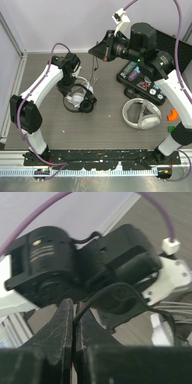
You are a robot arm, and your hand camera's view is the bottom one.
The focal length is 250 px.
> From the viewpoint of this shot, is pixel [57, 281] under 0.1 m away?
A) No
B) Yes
A
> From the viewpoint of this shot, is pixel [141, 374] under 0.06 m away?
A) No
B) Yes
B
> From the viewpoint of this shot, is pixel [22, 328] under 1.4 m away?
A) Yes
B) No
A
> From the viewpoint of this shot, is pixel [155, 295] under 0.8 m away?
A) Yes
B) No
A
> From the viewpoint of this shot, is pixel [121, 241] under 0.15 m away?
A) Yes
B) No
B
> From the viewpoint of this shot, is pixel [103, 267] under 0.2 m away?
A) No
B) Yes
A
